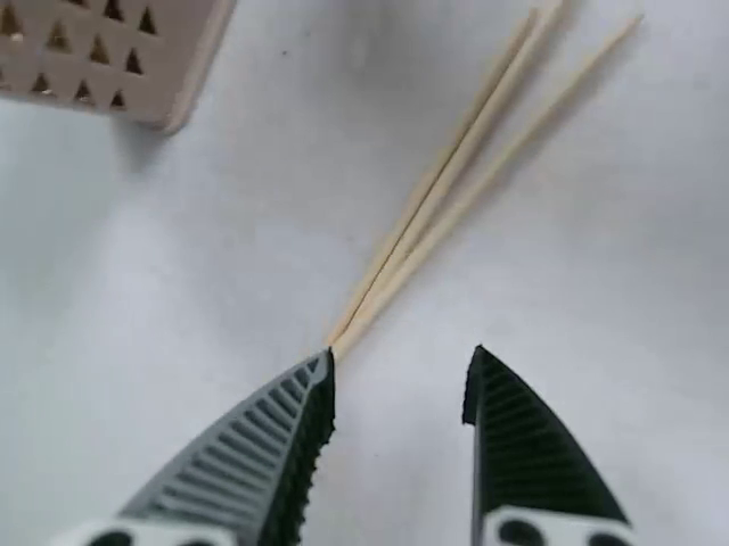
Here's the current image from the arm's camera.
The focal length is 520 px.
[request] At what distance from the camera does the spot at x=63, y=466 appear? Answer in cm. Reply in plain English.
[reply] 29.7 cm from the camera.
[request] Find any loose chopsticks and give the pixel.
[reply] x=437, y=191
